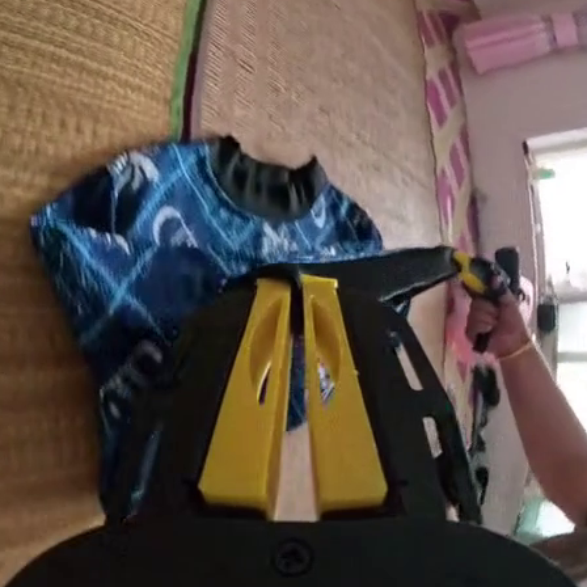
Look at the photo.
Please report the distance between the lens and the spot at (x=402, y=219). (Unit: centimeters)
The distance between the lens and the spot at (x=402, y=219) is 82.1 centimeters.
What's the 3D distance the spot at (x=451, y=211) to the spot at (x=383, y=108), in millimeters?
The spot at (x=451, y=211) and the spot at (x=383, y=108) are 515 millimeters apart.
